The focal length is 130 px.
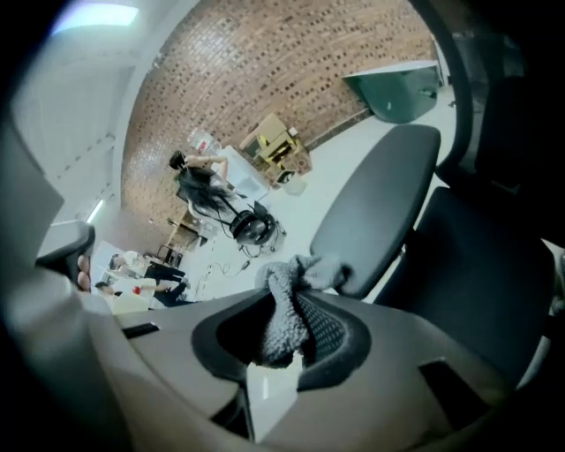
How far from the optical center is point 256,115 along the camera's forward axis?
144.3 cm

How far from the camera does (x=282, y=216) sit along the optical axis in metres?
1.60

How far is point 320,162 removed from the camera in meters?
1.60

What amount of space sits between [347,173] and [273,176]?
3.081 feet

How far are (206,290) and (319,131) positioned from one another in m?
3.02

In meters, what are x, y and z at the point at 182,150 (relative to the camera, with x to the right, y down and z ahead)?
(-1.609, -1.171, 1.688)

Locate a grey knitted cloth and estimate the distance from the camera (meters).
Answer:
[288, 305], 0.086 meters

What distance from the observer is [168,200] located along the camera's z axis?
2.47 m

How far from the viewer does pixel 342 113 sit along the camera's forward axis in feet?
4.66

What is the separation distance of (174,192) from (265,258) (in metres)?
2.48

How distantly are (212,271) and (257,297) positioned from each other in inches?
95.80

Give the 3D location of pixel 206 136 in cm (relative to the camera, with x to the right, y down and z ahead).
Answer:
(-99.8, -113.7, 142.2)

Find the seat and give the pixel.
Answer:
(482, 257)

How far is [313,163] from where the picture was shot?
168.0 centimetres

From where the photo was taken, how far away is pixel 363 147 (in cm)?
127.2

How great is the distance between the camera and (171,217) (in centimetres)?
288.8

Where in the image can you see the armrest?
[375, 199]

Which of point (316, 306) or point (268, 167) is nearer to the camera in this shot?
point (316, 306)

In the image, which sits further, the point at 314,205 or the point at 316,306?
the point at 314,205

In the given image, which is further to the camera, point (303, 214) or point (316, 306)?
point (303, 214)
